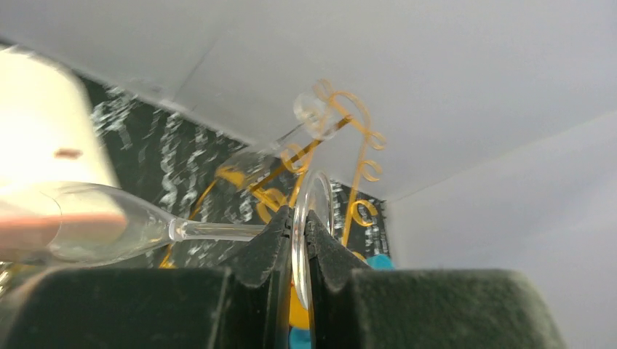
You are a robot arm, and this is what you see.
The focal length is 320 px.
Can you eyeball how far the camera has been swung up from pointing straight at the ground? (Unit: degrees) Approximately 51°.
